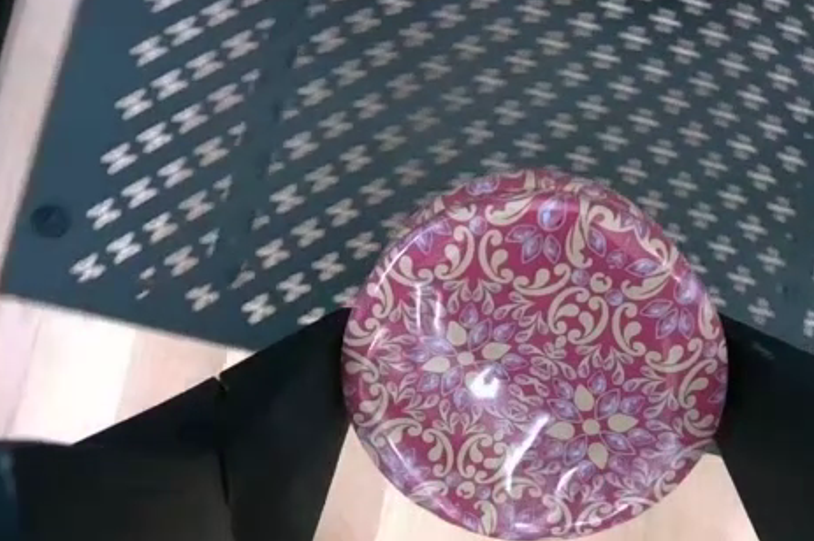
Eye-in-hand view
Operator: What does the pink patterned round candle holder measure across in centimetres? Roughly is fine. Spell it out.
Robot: six centimetres
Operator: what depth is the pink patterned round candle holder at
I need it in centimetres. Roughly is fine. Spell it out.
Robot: nine centimetres
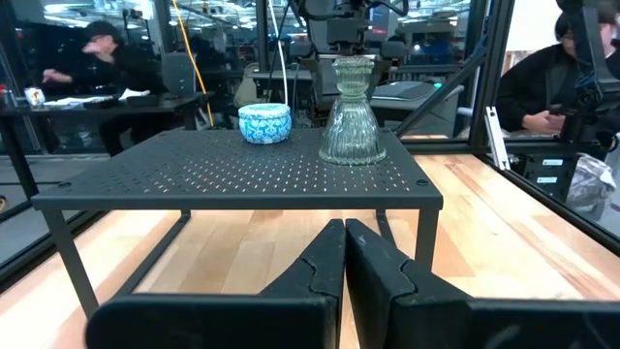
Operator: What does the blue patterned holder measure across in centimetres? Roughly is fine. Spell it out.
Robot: six centimetres
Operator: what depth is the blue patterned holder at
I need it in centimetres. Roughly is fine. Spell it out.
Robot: thirty-seven centimetres
